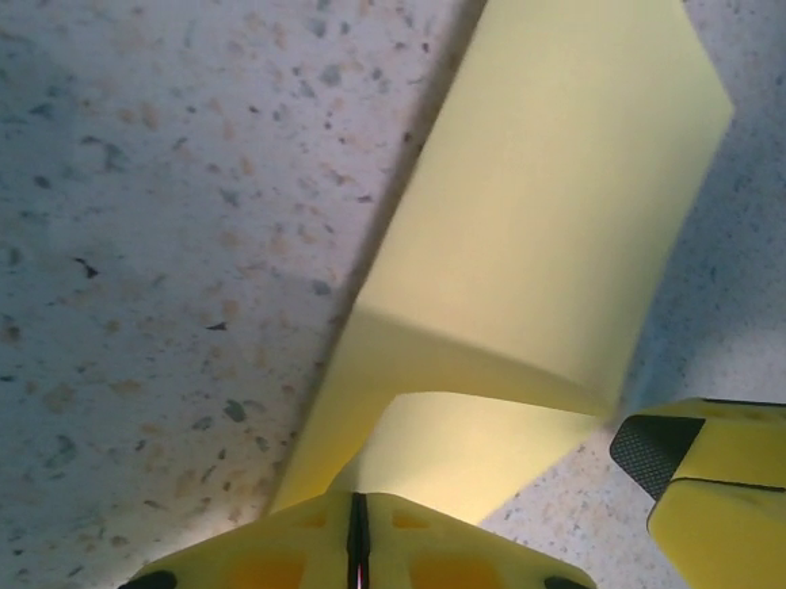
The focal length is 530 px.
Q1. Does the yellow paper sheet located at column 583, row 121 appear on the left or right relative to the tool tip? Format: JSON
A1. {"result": "right"}

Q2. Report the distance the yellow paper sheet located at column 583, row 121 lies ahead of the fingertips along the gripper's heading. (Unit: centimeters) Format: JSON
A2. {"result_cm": 6.6}

